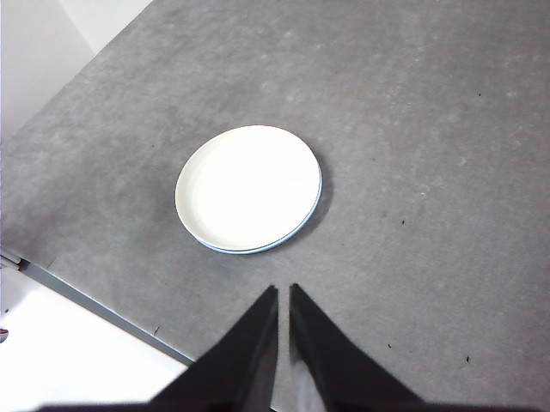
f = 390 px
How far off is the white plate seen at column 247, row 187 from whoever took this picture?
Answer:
0.553 m
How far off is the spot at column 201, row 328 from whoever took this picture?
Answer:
0.466 m
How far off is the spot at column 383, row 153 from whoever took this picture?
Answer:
0.541 m
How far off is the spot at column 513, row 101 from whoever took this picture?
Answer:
0.536 m
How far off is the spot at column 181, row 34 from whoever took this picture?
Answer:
0.836 m
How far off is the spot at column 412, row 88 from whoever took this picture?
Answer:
0.594 m
